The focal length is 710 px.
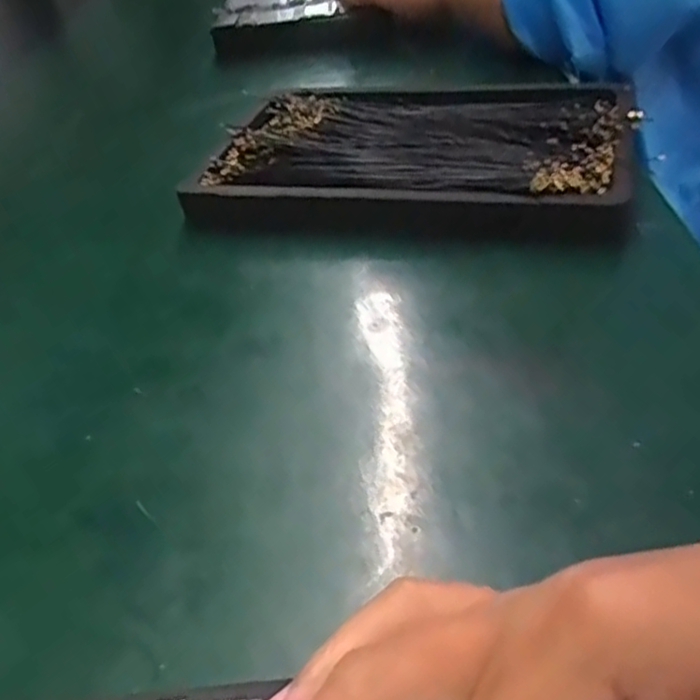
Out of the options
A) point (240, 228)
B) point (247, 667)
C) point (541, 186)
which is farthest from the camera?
point (240, 228)

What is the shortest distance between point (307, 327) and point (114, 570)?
136 millimetres

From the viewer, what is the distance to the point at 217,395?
0.303 m

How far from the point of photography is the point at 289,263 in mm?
372

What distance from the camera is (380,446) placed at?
10.17 inches

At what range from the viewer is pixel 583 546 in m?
0.228

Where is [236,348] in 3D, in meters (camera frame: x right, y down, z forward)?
(-0.052, -0.001, 0.327)

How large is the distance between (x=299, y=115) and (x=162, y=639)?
35.4 centimetres

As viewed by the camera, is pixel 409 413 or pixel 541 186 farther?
pixel 541 186

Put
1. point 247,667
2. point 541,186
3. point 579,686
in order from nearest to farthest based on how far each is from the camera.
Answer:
point 579,686, point 247,667, point 541,186

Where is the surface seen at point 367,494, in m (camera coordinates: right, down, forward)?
(0.006, 0.050, 0.246)

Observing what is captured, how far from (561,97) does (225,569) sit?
1.163 feet

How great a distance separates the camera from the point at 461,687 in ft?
0.456

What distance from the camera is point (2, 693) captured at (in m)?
0.207

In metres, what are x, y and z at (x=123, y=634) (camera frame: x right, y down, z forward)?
(-0.071, 0.089, 0.222)

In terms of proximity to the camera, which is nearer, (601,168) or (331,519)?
(331,519)

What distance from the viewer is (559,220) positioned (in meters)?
0.337

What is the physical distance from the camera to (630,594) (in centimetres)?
12.5

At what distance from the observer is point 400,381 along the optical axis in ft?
0.919

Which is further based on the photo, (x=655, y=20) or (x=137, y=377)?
(x=655, y=20)

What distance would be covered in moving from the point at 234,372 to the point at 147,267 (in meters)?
0.109

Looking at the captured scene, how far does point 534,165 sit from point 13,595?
0.995 feet
